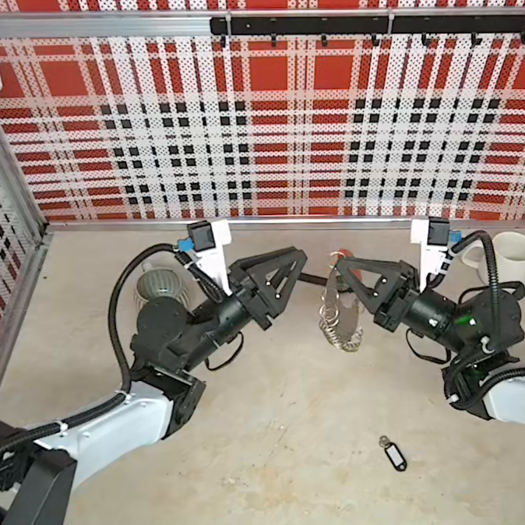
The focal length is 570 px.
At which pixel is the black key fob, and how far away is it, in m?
(391, 449), 0.908 m
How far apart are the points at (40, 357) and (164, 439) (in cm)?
49.4
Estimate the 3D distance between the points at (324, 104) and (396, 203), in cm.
31.3
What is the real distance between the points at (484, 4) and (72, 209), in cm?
91.4
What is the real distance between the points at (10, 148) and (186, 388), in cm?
74.0
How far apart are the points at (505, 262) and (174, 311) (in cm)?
69.6
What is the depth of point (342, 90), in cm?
105.8
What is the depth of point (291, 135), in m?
1.140
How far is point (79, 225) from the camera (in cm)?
130.5
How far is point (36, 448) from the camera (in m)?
0.487
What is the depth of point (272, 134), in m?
1.142
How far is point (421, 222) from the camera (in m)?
0.701
